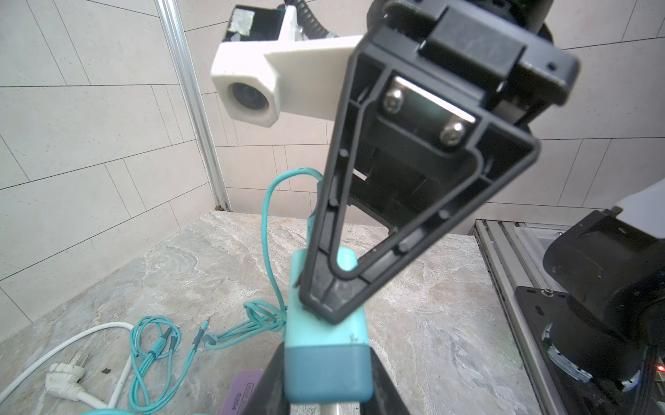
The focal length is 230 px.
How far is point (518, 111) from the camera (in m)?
0.08
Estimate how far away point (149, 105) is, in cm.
55.5
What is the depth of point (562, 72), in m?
0.07
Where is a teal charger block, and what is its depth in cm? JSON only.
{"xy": [326, 350], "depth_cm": 7.2}
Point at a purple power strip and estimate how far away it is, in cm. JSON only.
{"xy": [246, 381], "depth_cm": 24.6}
